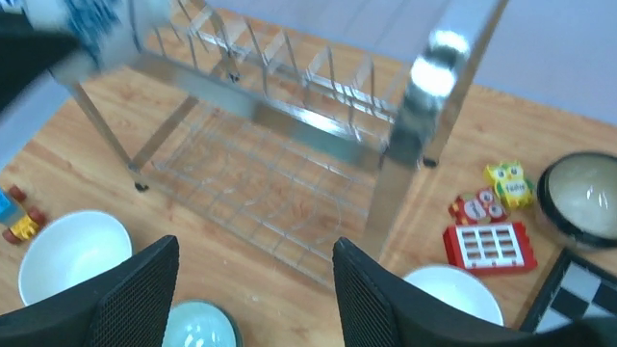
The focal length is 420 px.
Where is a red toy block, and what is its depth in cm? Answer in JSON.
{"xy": [491, 247], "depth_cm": 53.2}
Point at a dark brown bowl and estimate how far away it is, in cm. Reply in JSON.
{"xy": [602, 198], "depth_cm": 52.2}
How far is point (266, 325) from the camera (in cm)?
55.1
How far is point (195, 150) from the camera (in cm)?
70.3
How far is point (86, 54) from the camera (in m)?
0.203
